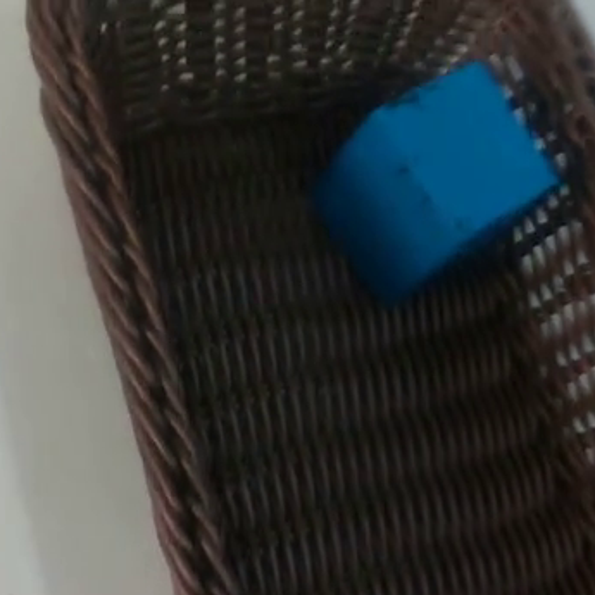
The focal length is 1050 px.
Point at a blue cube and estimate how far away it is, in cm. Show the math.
Location: (444, 168)
Opposite edges: (334, 240), (517, 121)
Size in pixels = √((517 − 334)² + (240 − 121)²) = 218 px
Physical size ≈ 7.4 cm
Distance = focal length × physical size ÷ size in pixels = 1050 × 7.4 ÷ 218 = 35.6 cm
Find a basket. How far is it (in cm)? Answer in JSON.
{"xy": [488, 490], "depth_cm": 37.7}
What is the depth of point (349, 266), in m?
0.387
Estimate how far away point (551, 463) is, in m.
0.391
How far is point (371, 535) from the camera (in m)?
0.358
